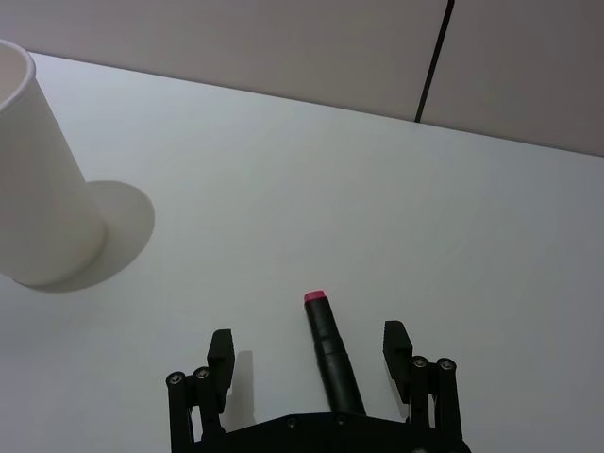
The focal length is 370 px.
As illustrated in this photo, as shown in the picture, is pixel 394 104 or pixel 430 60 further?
pixel 394 104

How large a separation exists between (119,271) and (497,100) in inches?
11.97

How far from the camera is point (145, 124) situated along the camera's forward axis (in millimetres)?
329

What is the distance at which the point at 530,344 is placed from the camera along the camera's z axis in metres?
0.202

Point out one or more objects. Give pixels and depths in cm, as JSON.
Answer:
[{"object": "plain white paper cup", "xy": [42, 189], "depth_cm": 17.8}]

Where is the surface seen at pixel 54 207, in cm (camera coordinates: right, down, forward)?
(-12.6, -1.0, 18.9)

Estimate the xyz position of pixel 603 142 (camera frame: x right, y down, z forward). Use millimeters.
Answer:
(239, -66, 290)

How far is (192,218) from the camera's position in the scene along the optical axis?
10.11 inches

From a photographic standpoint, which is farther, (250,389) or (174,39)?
(174,39)

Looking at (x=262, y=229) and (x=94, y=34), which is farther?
(x=94, y=34)

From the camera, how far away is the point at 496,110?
299 millimetres

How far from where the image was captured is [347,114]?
327mm

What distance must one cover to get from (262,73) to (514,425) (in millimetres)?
319

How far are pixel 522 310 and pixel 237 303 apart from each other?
166mm

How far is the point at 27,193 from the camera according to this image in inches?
6.78

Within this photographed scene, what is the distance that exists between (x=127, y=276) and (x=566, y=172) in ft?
1.041

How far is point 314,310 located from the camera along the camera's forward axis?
0.677ft

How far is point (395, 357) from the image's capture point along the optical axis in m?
0.152
